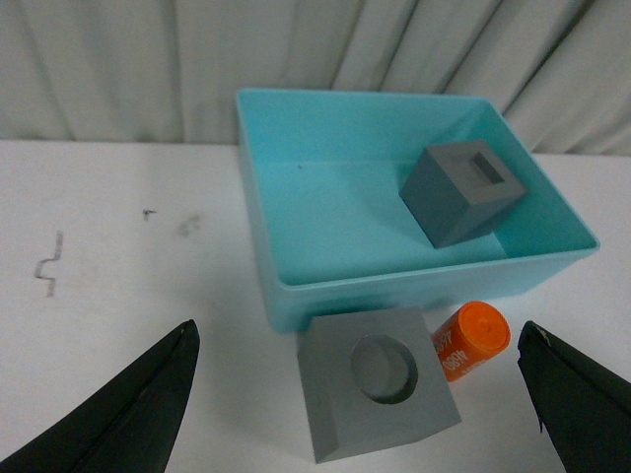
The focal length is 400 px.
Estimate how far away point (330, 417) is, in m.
0.262
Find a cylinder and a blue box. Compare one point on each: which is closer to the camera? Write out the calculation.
Cylinder: pixel (476, 332), depth ≈ 31.4 cm
Blue box: pixel (329, 158), depth ≈ 50.6 cm
Comparison: 31.4 < 50.6
Answer: cylinder
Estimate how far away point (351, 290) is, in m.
0.305
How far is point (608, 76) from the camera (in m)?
0.497
